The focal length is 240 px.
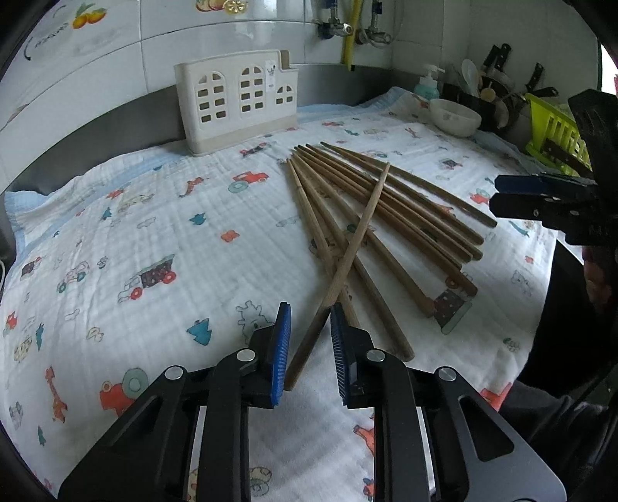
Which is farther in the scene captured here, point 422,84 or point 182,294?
point 422,84

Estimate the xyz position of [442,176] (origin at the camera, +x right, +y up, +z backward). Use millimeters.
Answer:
(168, 93, -260)

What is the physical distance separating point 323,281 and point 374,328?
0.144 feet

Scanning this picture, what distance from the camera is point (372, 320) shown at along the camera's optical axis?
0.132 meters

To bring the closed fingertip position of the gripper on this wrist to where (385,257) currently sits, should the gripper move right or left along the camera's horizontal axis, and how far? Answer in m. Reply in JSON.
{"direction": "right", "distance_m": 0.052}

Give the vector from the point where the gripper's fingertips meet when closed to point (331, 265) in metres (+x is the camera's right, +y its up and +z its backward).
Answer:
(0.014, 0.024, -0.027)

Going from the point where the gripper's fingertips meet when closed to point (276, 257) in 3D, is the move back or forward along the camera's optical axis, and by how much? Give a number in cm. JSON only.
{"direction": "forward", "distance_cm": 3.5}

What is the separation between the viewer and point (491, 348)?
0.361 feet

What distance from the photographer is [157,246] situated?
17.2 centimetres

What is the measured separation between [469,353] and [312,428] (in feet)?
0.328

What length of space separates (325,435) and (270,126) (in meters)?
0.387

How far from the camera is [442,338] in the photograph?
12.1cm

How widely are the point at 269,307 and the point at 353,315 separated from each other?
0.162 ft

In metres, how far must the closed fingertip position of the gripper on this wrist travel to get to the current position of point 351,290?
0.032

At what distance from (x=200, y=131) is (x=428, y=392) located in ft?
1.164

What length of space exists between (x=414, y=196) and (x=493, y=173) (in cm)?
21.7

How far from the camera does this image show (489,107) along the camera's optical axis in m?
0.369

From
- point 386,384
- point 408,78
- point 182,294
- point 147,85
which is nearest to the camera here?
point 386,384

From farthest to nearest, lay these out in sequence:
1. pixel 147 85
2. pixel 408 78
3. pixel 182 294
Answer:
pixel 408 78
pixel 147 85
pixel 182 294

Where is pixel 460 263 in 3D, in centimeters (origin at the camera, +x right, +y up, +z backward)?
(11.3, -1.1, -15.5)

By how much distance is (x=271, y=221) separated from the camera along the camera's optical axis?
192 mm

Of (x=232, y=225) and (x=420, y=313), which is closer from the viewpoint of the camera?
(x=420, y=313)

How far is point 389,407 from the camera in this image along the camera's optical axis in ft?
0.168

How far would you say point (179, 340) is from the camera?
11.8cm

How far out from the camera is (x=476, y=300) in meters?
0.137

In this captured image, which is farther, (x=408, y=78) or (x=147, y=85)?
(x=408, y=78)

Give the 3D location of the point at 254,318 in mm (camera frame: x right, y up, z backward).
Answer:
(-33, -40, -132)
